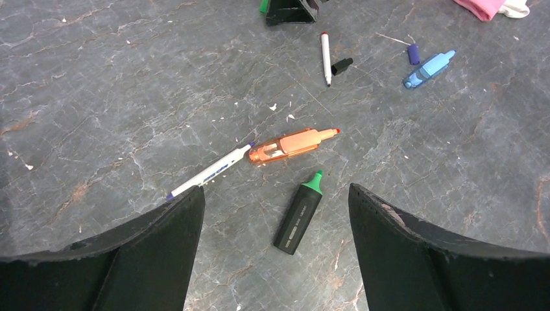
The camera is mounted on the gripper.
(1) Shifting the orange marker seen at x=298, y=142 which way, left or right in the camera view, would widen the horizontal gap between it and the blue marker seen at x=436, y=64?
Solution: left
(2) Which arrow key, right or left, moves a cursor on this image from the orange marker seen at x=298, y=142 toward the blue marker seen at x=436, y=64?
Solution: right
